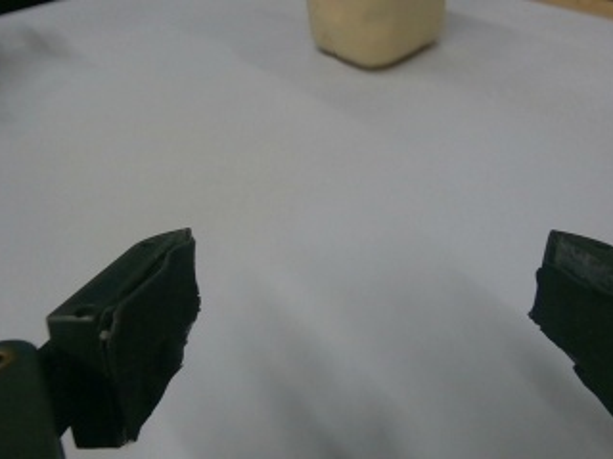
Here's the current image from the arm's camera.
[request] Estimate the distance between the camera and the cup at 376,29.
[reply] 27.5 centimeters
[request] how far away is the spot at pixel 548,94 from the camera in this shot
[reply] 25.6 centimeters
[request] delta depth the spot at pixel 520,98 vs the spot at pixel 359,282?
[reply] 8.1 centimeters
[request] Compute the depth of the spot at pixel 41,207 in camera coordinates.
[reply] 23.7 centimeters
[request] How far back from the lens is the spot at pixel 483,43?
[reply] 31.6 centimeters
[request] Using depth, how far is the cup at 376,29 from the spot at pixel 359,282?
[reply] 18.6 centimeters
